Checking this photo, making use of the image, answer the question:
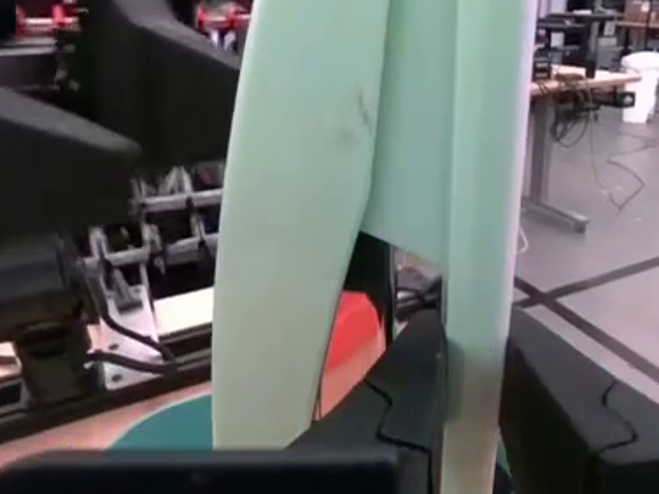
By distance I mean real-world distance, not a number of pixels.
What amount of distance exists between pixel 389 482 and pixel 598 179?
4.269 meters

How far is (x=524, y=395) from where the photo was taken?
0.252 feet

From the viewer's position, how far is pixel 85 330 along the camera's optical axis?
1.729 ft

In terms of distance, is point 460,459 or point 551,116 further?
point 551,116

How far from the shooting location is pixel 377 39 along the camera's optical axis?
3.09 inches

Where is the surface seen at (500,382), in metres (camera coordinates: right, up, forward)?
(0.027, -0.022, 0.088)

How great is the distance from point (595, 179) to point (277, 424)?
4.205 m

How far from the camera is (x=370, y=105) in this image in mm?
82

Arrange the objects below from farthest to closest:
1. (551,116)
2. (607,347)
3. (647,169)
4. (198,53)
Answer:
(647,169)
(551,116)
(607,347)
(198,53)

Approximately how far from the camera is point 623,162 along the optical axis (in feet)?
13.421

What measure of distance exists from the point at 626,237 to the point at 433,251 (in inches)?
128.55

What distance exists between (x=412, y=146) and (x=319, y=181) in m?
0.015

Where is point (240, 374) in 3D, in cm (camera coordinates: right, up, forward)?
(-1.5, -2.3, 10.4)

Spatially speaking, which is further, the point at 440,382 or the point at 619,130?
the point at 619,130

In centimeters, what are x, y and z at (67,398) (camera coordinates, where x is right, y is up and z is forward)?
(-22.5, -13.2, 53.2)

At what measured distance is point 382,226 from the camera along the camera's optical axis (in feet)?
0.305

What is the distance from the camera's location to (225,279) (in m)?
0.098

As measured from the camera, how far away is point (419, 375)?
75mm

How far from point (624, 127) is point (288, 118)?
5.456 metres

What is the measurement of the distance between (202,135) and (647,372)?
2171mm

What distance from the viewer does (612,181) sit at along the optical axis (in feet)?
12.340

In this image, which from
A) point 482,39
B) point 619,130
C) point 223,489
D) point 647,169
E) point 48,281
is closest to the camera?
point 223,489

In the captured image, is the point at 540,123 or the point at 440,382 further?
the point at 540,123
